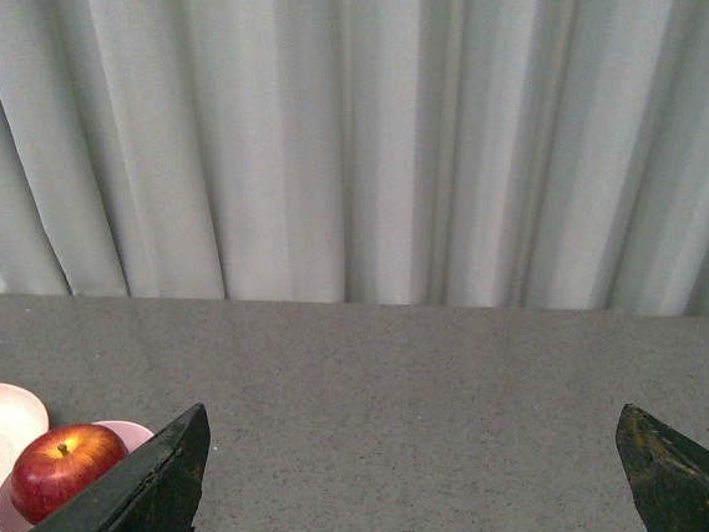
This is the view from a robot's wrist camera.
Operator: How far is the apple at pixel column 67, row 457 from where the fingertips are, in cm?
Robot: 34.4
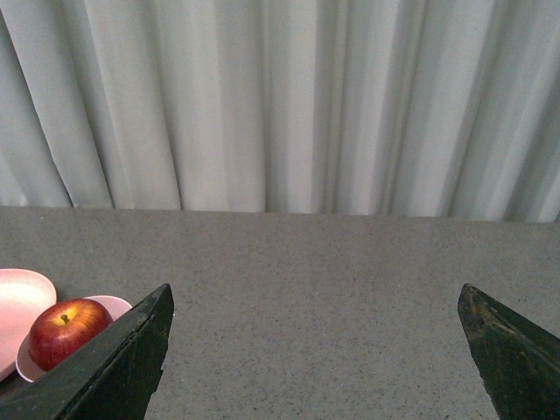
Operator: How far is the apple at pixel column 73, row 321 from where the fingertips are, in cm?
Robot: 34.2
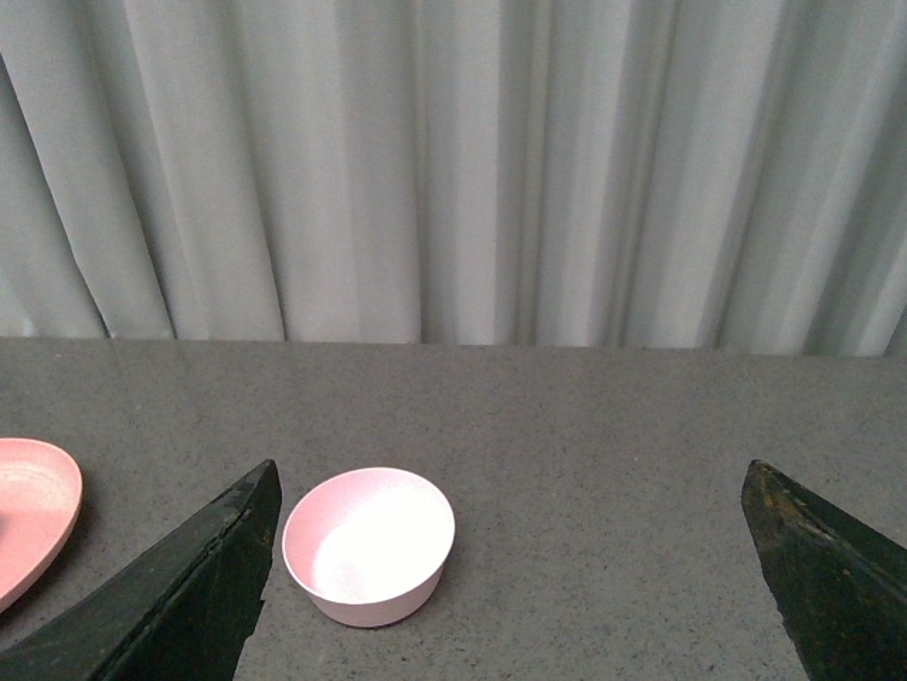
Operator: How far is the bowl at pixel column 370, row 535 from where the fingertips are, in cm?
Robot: 37.7
